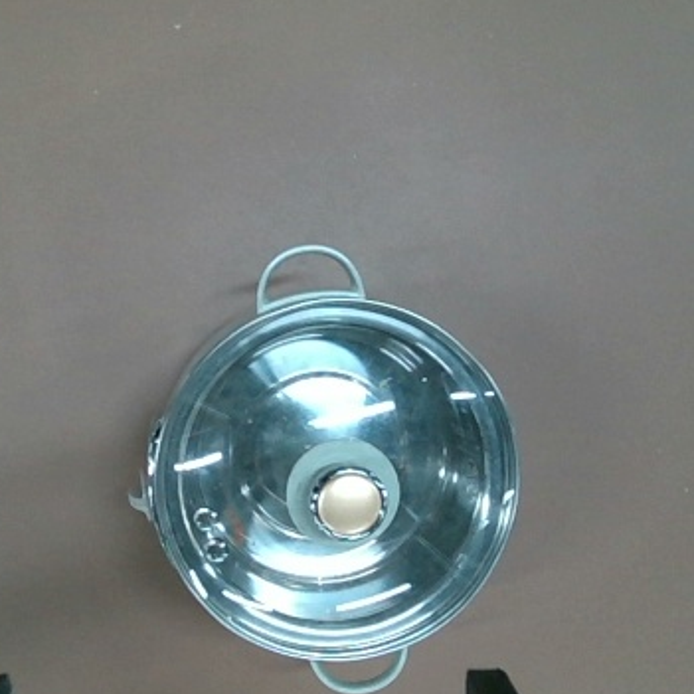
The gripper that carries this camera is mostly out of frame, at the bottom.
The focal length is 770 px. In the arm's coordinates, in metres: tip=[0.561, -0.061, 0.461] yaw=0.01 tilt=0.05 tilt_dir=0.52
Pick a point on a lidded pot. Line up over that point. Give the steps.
Lidded pot: at (337, 495)
Going straight down, the gripper lands at: (247, 433)
Gap right in the image ≈ 0.052 m
Gap up in the image ≈ -0.020 m
Image right, in the arm's axes = (cos(yaw), sin(yaw)) = (cos(0.01), sin(0.01)) = (1.000, 0.010)
Image up, in the arm's axes = (-sin(yaw), cos(yaw)) = (-0.010, 1.000)
Move = gap right × image right + gap up × image up = 0.052 × (1.000, 0.010) + (-0.020) × (-0.010, 1.000) = (0.052, -0.019) m
Target = tip + move = (0.561, -0.061) + (0.052, -0.019) = (0.613, -0.080) m
Distance to move = √(0.052² + (-0.019)²) = 0.055 m
Lined up to begin with (within 0.02 m)? 0.055 ≥ 0.02, so no
